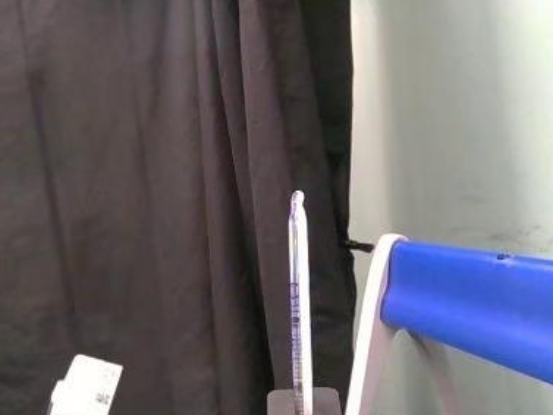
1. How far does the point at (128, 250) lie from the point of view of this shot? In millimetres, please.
Approx. 1128 millimetres.
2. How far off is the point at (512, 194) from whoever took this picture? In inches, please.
Approx. 35.5 inches.
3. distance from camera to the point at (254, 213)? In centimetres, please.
Approx. 91.4 centimetres.
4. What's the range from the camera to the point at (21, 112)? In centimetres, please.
Approx. 109.7 centimetres.
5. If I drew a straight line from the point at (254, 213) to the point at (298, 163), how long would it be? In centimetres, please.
Approx. 10.6 centimetres.
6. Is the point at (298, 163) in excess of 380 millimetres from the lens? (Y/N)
Y.
